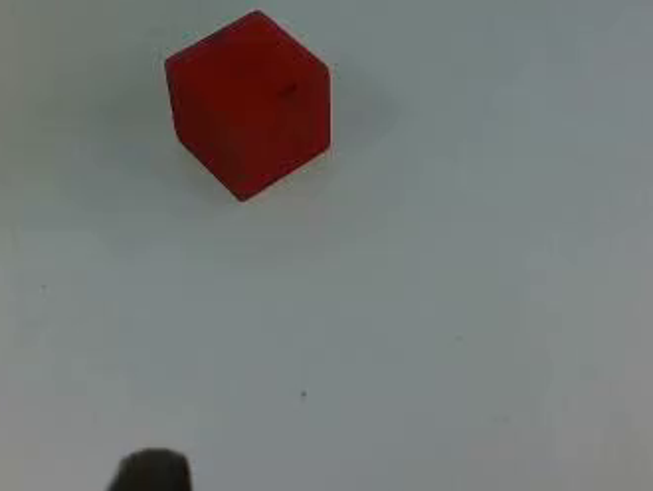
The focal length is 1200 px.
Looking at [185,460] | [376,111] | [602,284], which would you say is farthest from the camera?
[376,111]

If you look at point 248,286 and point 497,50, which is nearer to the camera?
point 248,286

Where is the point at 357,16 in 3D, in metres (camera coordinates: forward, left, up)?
(0.566, -0.014, 0.108)

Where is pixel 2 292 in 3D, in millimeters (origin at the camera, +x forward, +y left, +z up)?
(471, 128, -19)

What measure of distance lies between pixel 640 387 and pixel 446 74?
0.565ft

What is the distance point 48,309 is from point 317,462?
12.4 centimetres

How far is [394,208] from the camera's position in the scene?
1.613ft

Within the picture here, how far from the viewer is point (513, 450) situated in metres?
0.423

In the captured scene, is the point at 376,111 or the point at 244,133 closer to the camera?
the point at 244,133

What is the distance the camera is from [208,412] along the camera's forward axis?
43.4 cm

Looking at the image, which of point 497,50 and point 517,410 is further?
point 497,50

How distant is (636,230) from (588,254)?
0.023 m

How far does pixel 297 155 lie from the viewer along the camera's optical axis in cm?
50.1

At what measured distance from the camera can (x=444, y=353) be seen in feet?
1.471

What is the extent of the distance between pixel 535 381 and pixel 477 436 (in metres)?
0.032

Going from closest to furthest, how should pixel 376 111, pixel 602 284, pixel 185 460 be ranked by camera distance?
pixel 185 460
pixel 602 284
pixel 376 111

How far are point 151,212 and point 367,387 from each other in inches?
4.79

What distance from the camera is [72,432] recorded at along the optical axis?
1.414 ft

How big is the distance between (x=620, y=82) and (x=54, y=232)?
25.1cm

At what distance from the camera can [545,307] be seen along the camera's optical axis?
46.0 centimetres

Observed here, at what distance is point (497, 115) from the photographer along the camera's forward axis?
52.3 centimetres

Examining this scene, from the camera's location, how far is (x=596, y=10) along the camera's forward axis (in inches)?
22.15

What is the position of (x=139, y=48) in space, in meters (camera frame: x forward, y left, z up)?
(0.558, 0.087, 0.092)
